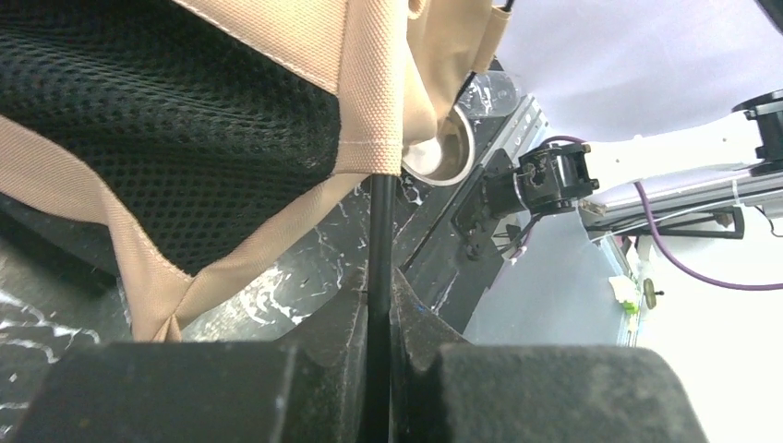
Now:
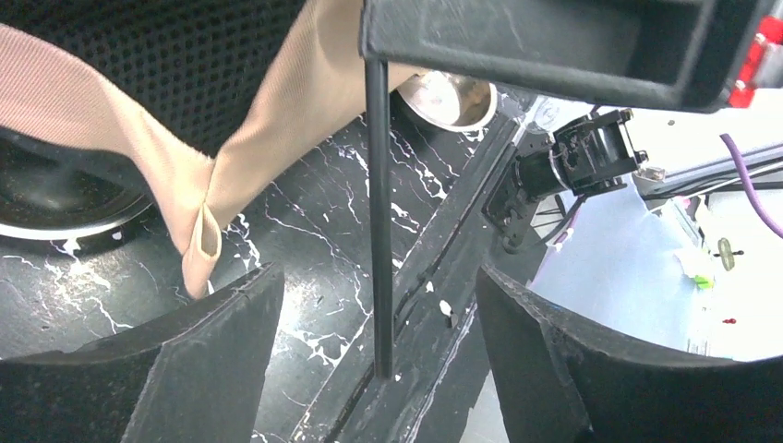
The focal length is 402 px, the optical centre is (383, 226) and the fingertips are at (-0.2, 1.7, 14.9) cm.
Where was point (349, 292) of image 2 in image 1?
[332, 277]
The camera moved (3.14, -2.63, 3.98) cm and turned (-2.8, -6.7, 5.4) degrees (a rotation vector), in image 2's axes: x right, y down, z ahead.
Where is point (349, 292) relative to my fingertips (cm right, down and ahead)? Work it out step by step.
In image 1: (332, 277)
Lens distortion: small
With the camera's turn undone = (332, 277) rotated by (2.8, 6.7, -5.4) degrees = (383, 259)
Shift in x = 383 − 349 = 34 px
Pixels from centre = 383 − 383 = 0 px
Depth = (focal length × move right − pixels from centre × move ahead) / shift = (402 × 3.14 − 0 × 3.98) / 34 = (1262.28 − 0) / 34 = 1262.28 / 34 = 37.1 cm
Right of the camera = (x − centre x) × depth / focal length = (349 − 383) × 37.1 / 402 = -3.1 cm
Down from the camera = (y − centre y) × depth / focal length = (292 − 226) × 37.1 / 402 = 6.1 cm
Offset = (right, down, depth) − fingertips = (-3.1, 6.1, 37.1) − (-0.2, 1.7, 14.9) = (-2.9, 4.4, 22.2) cm
Between the fingers? no
